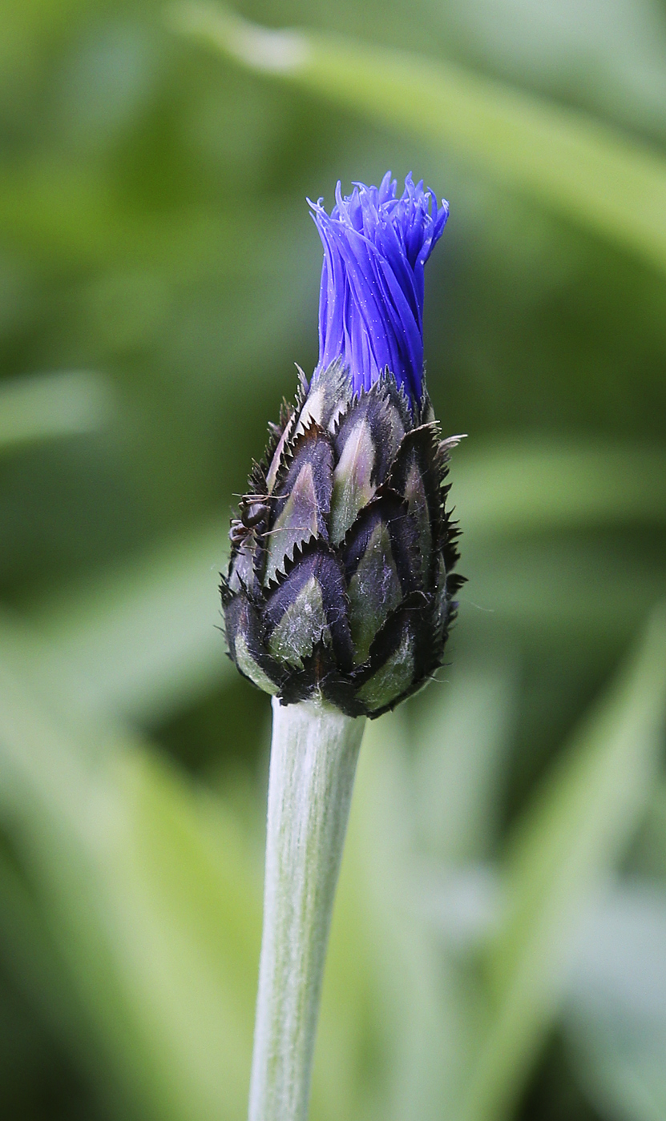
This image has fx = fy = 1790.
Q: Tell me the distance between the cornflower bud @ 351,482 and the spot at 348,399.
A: 0.2 inches
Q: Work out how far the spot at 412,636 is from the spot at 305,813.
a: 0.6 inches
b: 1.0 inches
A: a: 0.6 inches
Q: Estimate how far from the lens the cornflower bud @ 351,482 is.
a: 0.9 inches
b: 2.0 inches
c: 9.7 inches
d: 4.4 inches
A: d: 4.4 inches
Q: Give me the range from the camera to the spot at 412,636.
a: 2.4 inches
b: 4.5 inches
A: b: 4.5 inches
